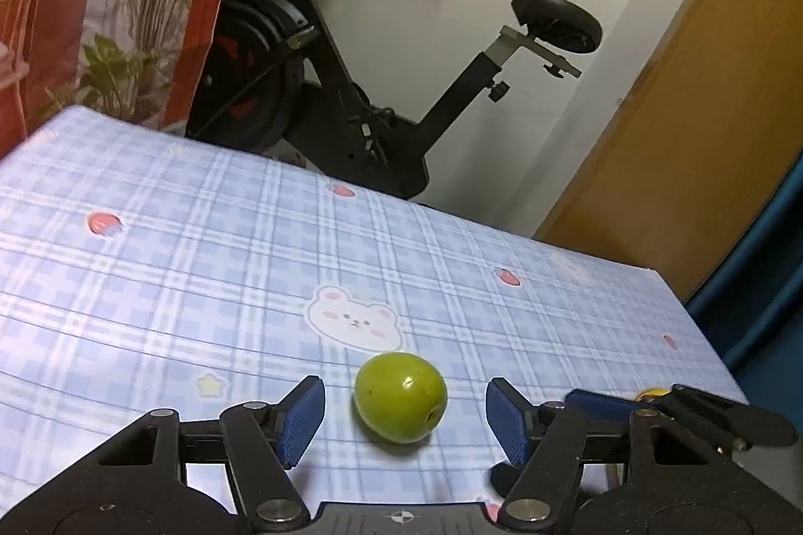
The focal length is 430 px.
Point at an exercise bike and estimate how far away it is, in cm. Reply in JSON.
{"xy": [355, 90], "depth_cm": 78.0}
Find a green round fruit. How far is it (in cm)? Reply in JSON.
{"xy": [401, 397], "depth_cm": 19.7}
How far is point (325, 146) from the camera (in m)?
1.067
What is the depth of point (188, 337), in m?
0.212
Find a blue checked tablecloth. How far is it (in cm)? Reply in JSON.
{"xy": [185, 265], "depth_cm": 24.7}
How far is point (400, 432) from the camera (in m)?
0.200
